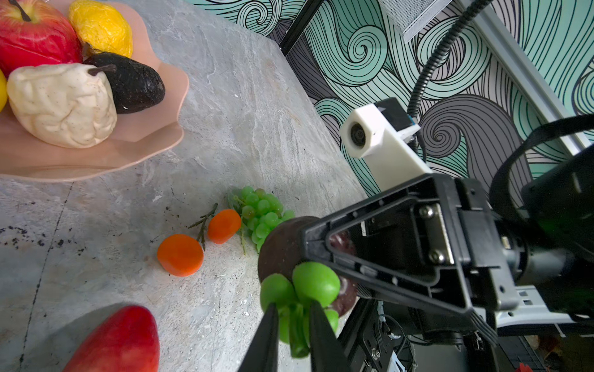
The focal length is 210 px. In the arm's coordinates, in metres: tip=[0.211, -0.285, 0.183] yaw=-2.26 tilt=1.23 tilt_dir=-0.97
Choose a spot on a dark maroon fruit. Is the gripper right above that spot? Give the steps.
Dark maroon fruit: pixel (282, 247)
Spot straight below the gripper: (290, 312)
Error right in the picture ≈ -0.004 m
Error up in the picture ≈ 0.029 m
Picture right, in the arm's axes = (cos(yaw), sin(yaw)) = (cos(-2.26), sin(-2.26)) = (-0.636, -0.772)
Picture up, in the arm's axes = (-sin(yaw), cos(yaw)) = (0.772, -0.636)
Move = error right * picture right + error up * picture up = -0.004 * (-0.636, -0.772) + 0.029 * (0.772, -0.636) = (0.025, -0.015) m
Goal = tip + move = (0.211, -0.285) + (0.025, -0.015) = (0.236, -0.300) m
Length of the move = sqrt(0.025^2 + (-0.015)^2) = 0.029 m
Lined up (within 0.02 m)? 0.029 >= 0.02, so no
